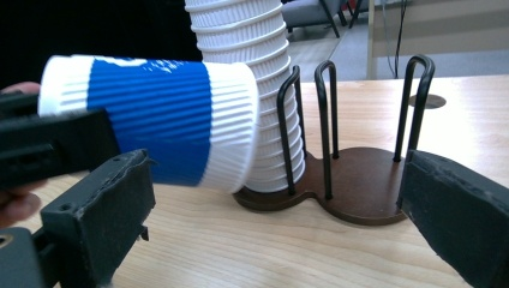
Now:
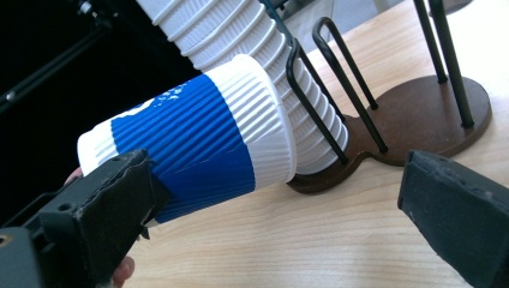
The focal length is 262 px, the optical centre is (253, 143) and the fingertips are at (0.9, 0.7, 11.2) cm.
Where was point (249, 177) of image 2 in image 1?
[198, 173]
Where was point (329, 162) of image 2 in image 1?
[278, 188]
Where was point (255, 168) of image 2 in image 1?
[208, 168]
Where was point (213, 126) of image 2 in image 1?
[189, 114]
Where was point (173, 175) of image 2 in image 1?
[132, 140]
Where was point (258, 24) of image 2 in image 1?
[274, 38]
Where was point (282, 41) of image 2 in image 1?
[287, 63]
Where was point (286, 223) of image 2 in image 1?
[215, 227]
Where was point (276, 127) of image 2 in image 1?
[243, 142]
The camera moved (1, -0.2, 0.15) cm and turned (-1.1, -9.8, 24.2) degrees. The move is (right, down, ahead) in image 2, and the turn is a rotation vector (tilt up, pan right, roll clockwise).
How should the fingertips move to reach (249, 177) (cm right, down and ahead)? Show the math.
Same point in image 1: (198, 173)
Lens distortion: small
Corrected for the turn = (198, 173) rotated by (1.1, 9.8, -24.2) degrees = (258, 178)
Disparity in x = 258 - 249 = 9 px, too small to triangulate
Depth by eye ≈ 13.0 cm
Right of the camera = (x - centre x) · depth / focal length = (249 - 253) · 13.0 / 262 = -0.2 cm
Down from the camera = (y - centre y) · depth / focal length = (177 - 143) · 13.0 / 262 = 1.7 cm
Offset = (right, down, depth) - fingertips = (-0.2, 1.7, 13.0) - (0.9, 0.7, 11.2) = (-1.1, 1.0, 1.8) cm
Would closing now pinch that exact spot? maybe
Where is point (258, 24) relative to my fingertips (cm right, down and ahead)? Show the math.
Same point in image 1: (274, 38)
Lens distortion: small
Corrected for the turn = (274, 38) rotated by (1.1, 9.8, -24.2) degrees = (271, 22)
Disparity in x = 271 - 258 = 13 px
Pixels from centre = 271 - 253 = 18 px
Depth = (focal length · move right - pixels from centre · move ahead) / disparity = (262 · 1 - 18 · 0.15) / 13 = (262 - 2.7) / 13 = 259.3 / 13 = 19.9 cm
Right of the camera = (x - centre x) · depth / focal length = (258 - 253) · 19.9 / 262 = 0.4 cm
Down from the camera = (y - centre y) · depth / focal length = (24 - 143) · 19.9 / 262 = -9.0 cm
Offset = (right, down, depth) - fingertips = (0.4, -9.0, 19.9) - (0.9, 0.7, 11.2) = (-0.5, -9.7, 8.7) cm
Would closing now pinch that exact spot? no
